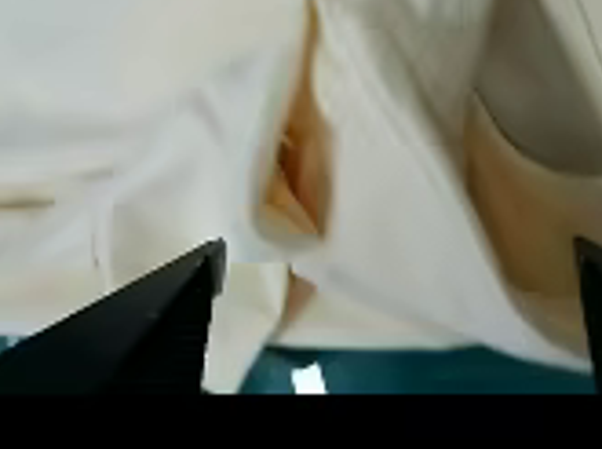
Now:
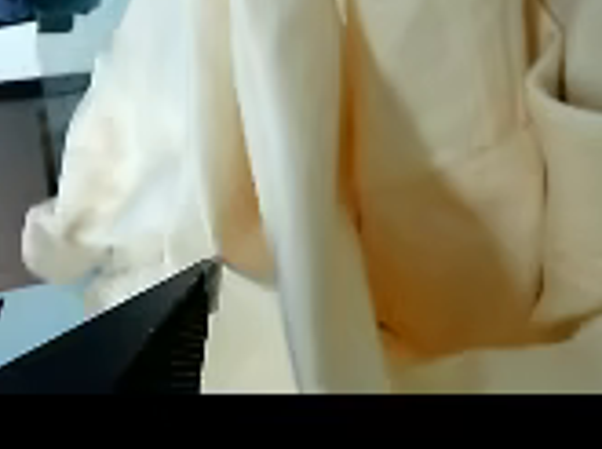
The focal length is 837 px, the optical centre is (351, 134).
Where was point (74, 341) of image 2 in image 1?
on the gripper
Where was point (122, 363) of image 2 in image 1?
on the gripper
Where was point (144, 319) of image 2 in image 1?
on the gripper
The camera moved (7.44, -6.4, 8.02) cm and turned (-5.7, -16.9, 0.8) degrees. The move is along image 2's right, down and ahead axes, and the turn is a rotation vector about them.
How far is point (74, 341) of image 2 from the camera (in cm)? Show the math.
In image 1: it moves with the camera, so can't triangulate
Depth ≈ 12.4 cm
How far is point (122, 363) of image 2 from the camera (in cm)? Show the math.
In image 1: it moves with the camera, so can't triangulate
Depth ≈ 12.2 cm
